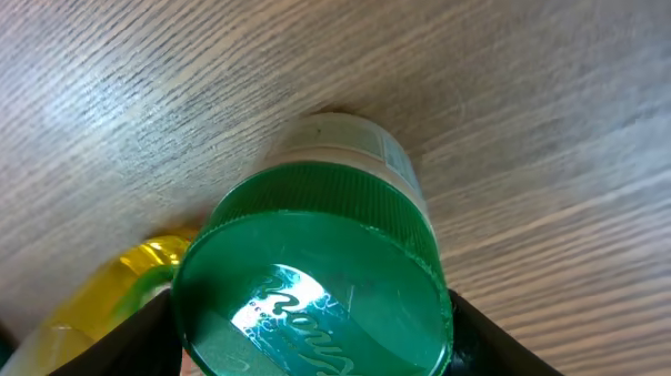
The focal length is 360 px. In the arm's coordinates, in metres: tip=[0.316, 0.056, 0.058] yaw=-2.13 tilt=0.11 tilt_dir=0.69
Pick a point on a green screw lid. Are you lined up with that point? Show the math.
Green screw lid: pixel (310, 270)
Where the gripper would land: (311, 307)
Error right in the image ≈ 0.001 m
Error up in the image ≈ 0.021 m
Image right, in the arm's axes = (cos(yaw), sin(yaw)) = (cos(-2.13), sin(-2.13)) = (-0.531, -0.848)
Image up, in the arm's axes = (-sin(yaw), cos(yaw)) = (0.848, -0.531)
Move = error right * image right + error up * image up = 0.001 * (-0.531, -0.848) + 0.021 * (0.848, -0.531) = (0.017, -0.012) m
New position = tip + move = (0.316, 0.056) + (0.017, -0.012) = (0.333, 0.044) m
Distance to move = sqrt(0.017^2 + (-0.012)^2) = 0.021 m
Lined up (within 0.02 m)? 0.021 >= 0.02, so no
